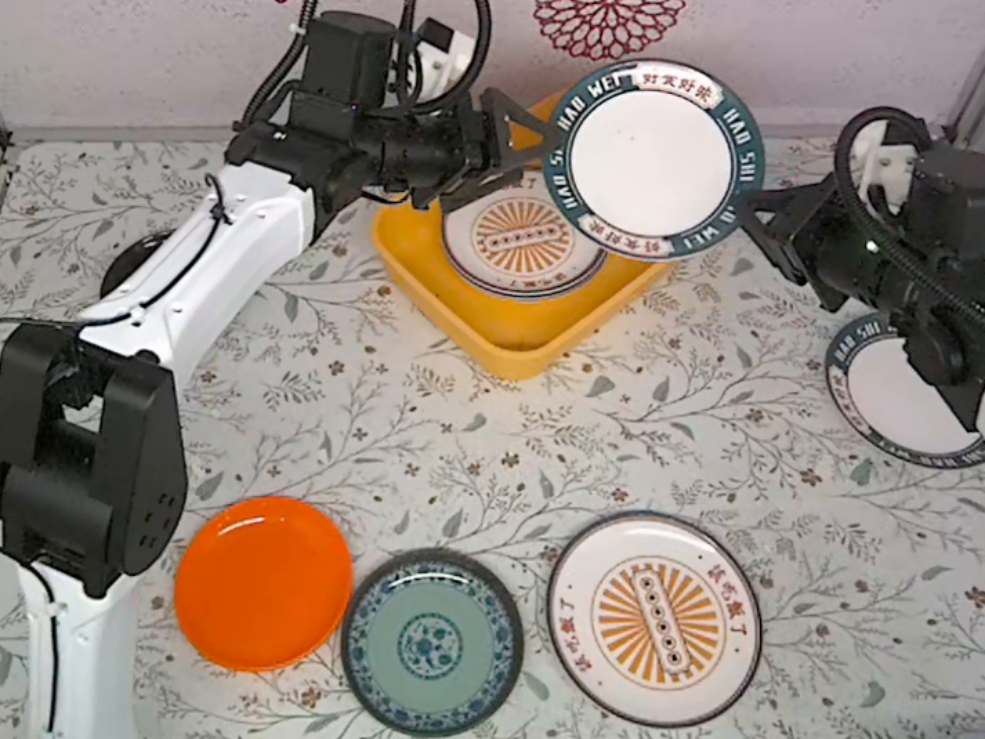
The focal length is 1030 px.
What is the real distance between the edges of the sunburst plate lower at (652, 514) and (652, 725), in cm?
17.0
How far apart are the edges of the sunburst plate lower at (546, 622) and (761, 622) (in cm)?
18.0
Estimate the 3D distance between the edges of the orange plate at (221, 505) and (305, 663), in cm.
15.8
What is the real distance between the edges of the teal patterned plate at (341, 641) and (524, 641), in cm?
15.1
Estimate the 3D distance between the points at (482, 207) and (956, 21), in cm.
59.0
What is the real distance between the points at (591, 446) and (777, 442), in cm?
17.8
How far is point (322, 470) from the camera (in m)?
0.967
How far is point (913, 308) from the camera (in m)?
0.643
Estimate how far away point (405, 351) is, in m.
1.057
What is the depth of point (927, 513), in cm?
93.6
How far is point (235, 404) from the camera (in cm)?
101.4
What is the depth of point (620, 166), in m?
0.853
